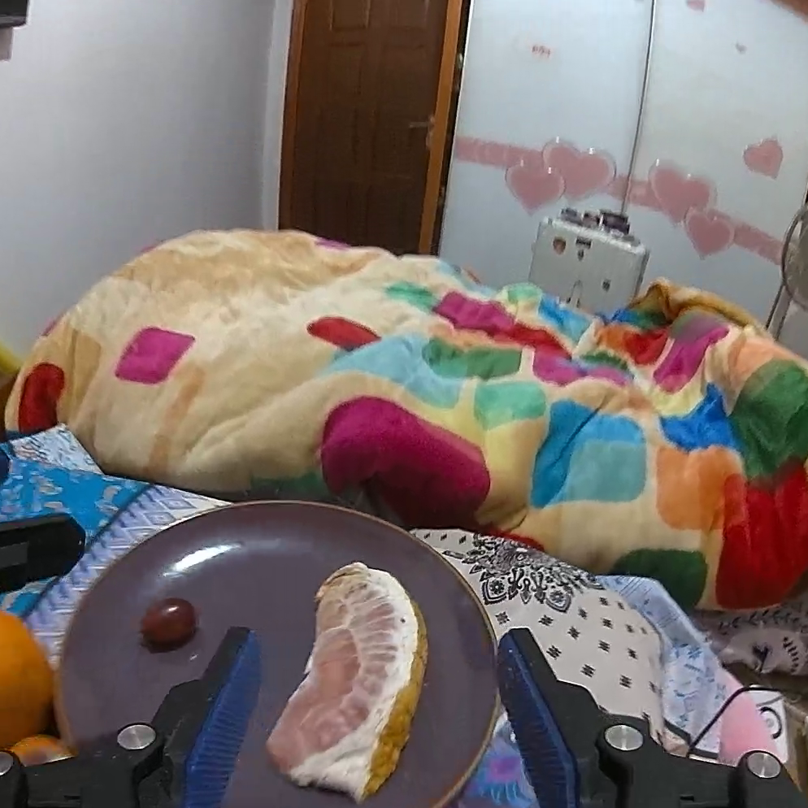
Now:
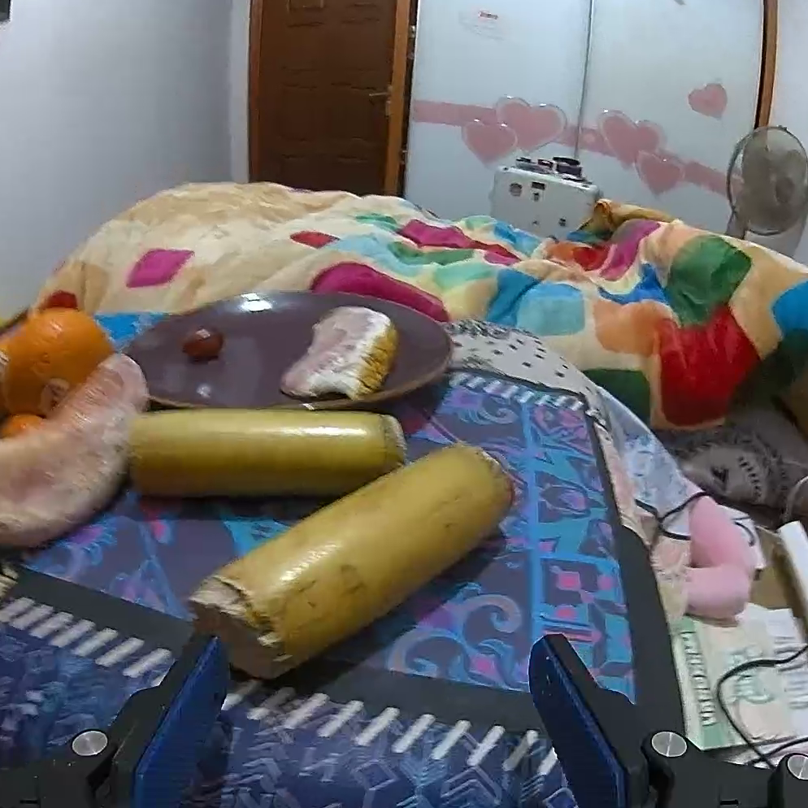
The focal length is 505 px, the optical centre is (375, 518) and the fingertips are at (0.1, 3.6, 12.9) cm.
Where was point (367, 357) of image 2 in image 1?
[383, 732]
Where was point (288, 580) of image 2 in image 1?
out of view
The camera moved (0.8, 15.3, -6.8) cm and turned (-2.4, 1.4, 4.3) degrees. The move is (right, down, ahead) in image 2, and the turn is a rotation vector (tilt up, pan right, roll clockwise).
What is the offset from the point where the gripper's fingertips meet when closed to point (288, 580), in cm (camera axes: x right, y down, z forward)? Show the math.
In image 1: out of view, so can't triangulate
Depth: about 12.8 cm
Right of the camera = (x - centre x) * depth / focal length = (288 - 375) * 12.8 / 505 = -2.2 cm
Down from the camera = (y - centre y) * depth / focal length = (580 - 518) * 12.8 / 505 = 1.6 cm
Offset = (right, down, depth) - fingertips = (-2.2, 1.6, 12.8) - (0.1, 3.6, 12.9) = (-2.3, -2.0, -0.1) cm
Is that point where the fingertips would close? no
